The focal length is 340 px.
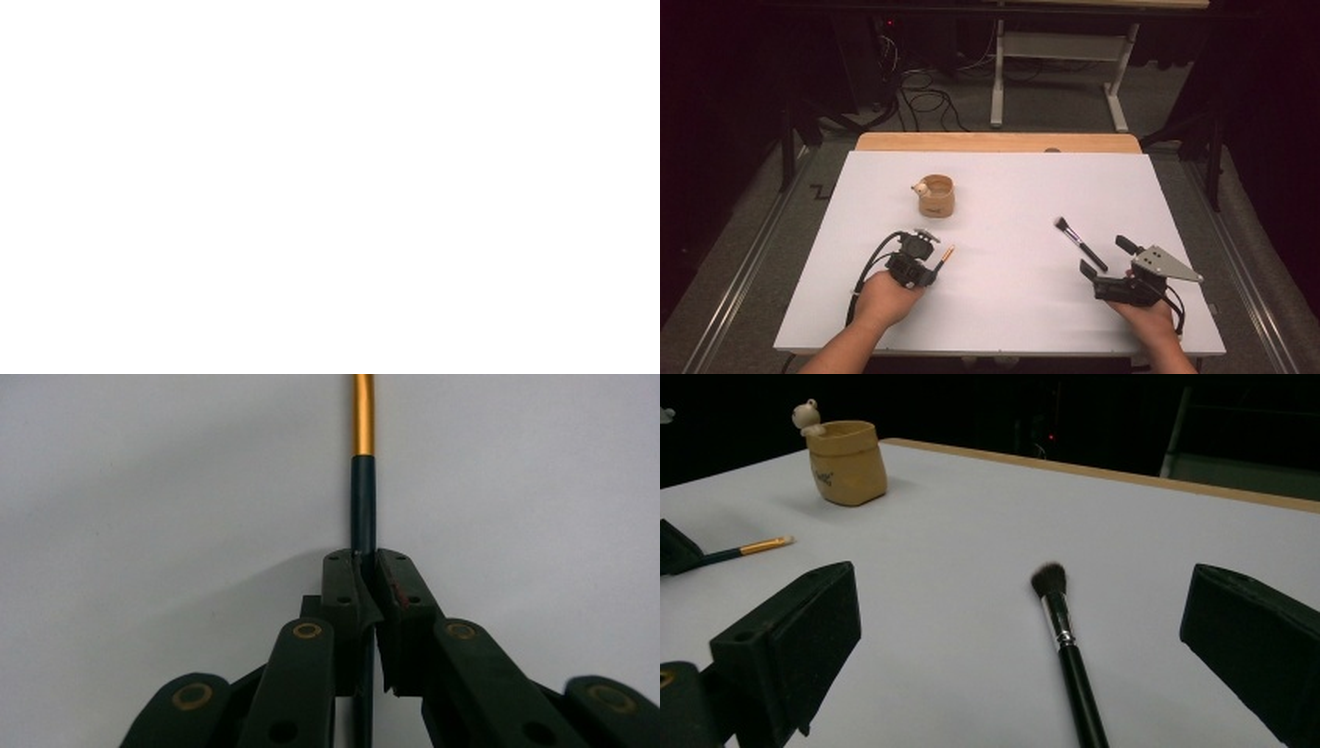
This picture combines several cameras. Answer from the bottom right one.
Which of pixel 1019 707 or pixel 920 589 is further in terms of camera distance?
pixel 920 589

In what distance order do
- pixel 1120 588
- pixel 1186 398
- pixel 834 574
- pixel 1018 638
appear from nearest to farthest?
pixel 834 574
pixel 1018 638
pixel 1120 588
pixel 1186 398

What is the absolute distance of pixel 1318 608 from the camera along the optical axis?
0.695ft

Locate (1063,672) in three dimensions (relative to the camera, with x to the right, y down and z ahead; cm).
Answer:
(3.8, 5.7, 17.1)

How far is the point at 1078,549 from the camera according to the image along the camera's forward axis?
0.282 meters

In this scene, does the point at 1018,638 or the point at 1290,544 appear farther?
the point at 1290,544

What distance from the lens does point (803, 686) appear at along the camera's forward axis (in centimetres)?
6.7

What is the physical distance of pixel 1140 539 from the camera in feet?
0.954

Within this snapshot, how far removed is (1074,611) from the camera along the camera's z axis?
0.217 metres

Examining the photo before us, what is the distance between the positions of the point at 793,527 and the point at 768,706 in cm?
33.2

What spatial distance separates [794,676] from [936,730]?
0.351ft

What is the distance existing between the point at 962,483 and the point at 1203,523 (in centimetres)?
26.5

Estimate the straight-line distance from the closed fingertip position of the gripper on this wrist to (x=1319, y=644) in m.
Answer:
0.073

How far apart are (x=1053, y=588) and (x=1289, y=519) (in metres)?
0.260

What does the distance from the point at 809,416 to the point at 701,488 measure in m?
0.231

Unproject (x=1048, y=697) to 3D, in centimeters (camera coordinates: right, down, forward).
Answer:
(2.9, 6.7, 16.6)

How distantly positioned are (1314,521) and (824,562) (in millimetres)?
437

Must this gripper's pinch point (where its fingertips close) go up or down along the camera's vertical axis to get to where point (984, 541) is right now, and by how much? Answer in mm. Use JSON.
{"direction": "up", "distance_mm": 23}

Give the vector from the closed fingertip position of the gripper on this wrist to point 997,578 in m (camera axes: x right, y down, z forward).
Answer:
(-0.003, 0.007, 0.139)

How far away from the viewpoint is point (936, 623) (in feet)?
0.704

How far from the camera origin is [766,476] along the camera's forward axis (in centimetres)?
48.5

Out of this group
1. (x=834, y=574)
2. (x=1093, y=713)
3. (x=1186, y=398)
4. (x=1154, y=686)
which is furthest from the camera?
(x=1186, y=398)

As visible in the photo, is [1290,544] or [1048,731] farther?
[1290,544]

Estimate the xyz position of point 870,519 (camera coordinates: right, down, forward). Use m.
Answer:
(-0.122, -0.042, 0.348)

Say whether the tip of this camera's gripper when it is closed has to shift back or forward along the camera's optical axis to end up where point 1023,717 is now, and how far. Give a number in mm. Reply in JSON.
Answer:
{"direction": "forward", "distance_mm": 45}

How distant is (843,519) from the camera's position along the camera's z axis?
0.351 meters

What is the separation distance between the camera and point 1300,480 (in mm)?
1326
